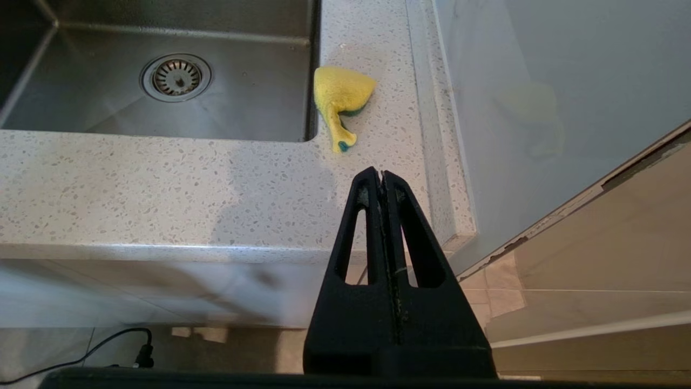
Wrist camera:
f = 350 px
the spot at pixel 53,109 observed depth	55 cm.
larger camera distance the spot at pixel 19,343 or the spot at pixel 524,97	The spot at pixel 19,343.
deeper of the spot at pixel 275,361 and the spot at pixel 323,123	The spot at pixel 275,361.
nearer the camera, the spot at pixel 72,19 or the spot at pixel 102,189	The spot at pixel 102,189.
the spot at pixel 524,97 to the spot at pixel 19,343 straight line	142 cm.
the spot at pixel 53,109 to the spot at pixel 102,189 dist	39 cm.
